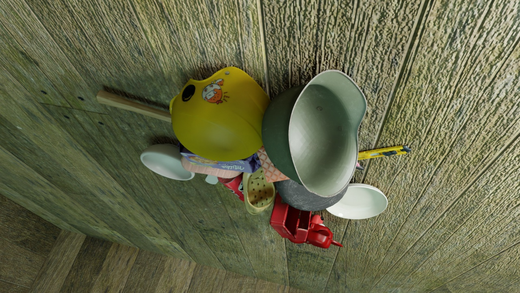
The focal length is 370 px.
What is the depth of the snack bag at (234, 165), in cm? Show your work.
Edges: (180, 153), (261, 164)
Physical span ≈ 20.8 cm
Span in pixels = √((261 − 180)² + (164 − 153)²) = 82 px
Distance = focal length × physical span / span in pixels = 370 × 20.8 / 82 = 93.9 cm
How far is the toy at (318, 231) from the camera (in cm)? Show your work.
Edges: (288, 238), (342, 246)
Physical span ≈ 19.9 cm
Span in pixels = √((342 − 288)² + (246 − 238)²) = 55 px
Distance = focal length × physical span / span in pixels = 370 × 19.9 / 55 = 133.9 cm
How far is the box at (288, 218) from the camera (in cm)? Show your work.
Edges: (277, 193), (305, 242)
Physical span ≈ 17.9 cm
Span in pixels = √((305 − 277)² + (242 − 193)²) = 56 px
Distance = focal length × physical span / span in pixels = 370 × 17.9 / 56 = 118.3 cm
